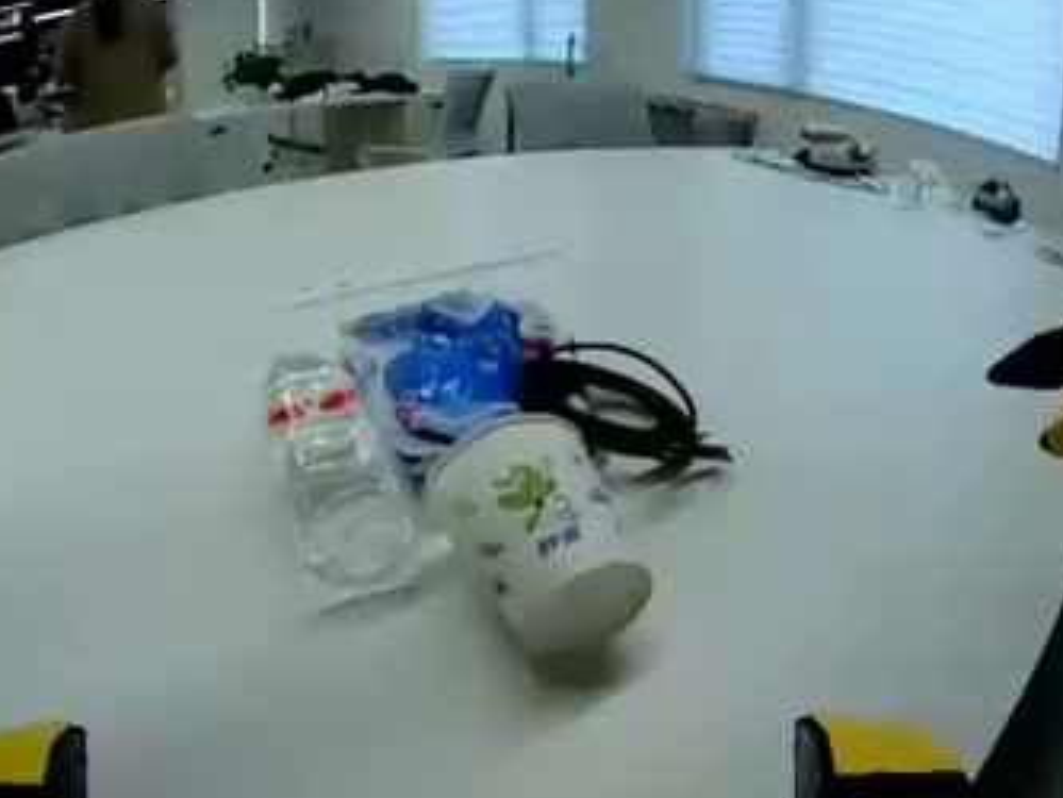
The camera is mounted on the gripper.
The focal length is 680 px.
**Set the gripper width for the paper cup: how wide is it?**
6.0 cm.

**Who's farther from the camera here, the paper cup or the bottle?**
The bottle.

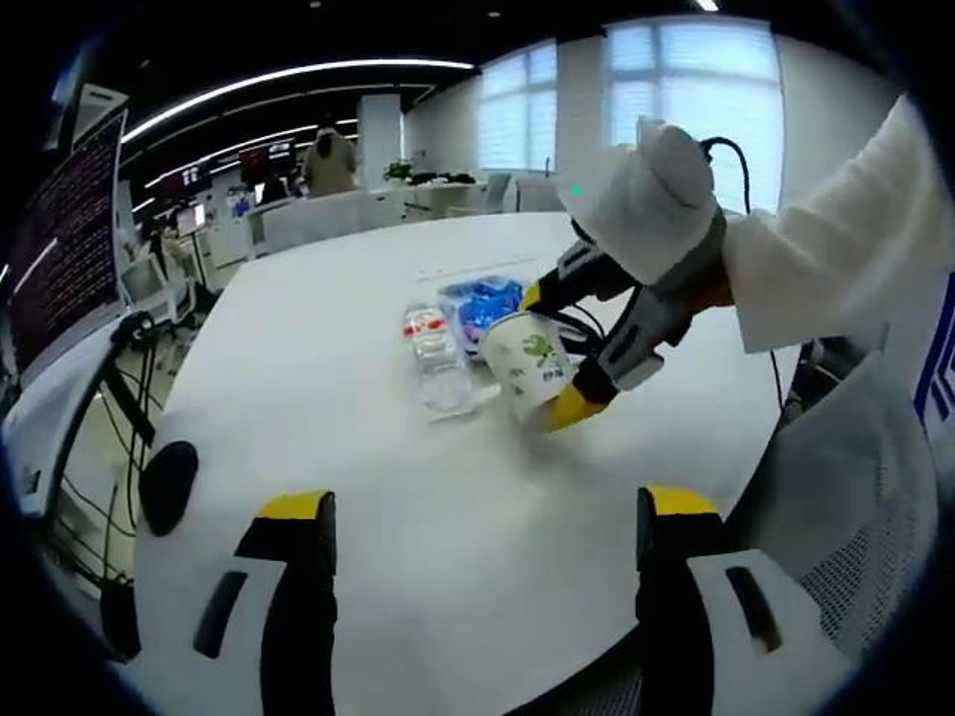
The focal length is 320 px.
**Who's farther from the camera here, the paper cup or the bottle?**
The bottle.

